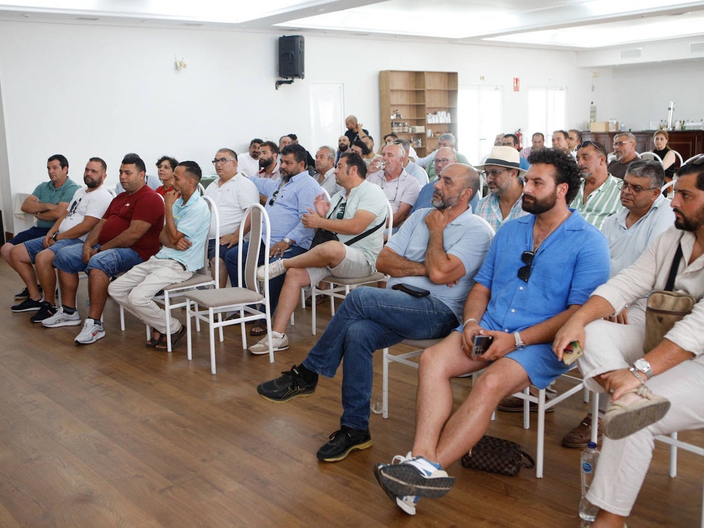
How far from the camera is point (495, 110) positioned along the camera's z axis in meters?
15.2

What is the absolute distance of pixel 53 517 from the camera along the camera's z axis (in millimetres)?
2455

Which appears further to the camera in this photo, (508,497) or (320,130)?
(320,130)

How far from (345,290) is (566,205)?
203cm

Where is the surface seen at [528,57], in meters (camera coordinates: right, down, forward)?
(3.98, -4.66, 15.77)

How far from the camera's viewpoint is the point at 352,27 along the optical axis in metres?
11.5

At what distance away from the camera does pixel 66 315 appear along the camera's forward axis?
5.12 m

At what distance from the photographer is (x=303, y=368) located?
10.6 ft

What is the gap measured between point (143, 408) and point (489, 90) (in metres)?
13.0

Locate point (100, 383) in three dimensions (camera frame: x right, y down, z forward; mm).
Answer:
(-1401, 663, 3850)

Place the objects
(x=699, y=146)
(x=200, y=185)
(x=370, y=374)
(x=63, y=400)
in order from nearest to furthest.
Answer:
(x=370, y=374) < (x=63, y=400) < (x=200, y=185) < (x=699, y=146)

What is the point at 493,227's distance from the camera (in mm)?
3647

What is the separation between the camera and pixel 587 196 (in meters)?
4.20

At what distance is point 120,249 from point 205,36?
257 inches

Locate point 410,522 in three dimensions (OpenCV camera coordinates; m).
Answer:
(0.20, 0.87, 2.35)

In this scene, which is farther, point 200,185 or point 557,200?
point 200,185

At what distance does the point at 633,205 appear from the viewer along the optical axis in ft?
10.5

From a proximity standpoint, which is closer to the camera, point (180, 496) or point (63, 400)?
point (180, 496)

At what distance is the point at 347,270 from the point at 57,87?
658 cm

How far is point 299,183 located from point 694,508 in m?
3.21

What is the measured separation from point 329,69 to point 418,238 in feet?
30.7

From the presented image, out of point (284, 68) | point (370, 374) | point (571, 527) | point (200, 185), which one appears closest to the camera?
point (571, 527)

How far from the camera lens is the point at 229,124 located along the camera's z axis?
1073 cm
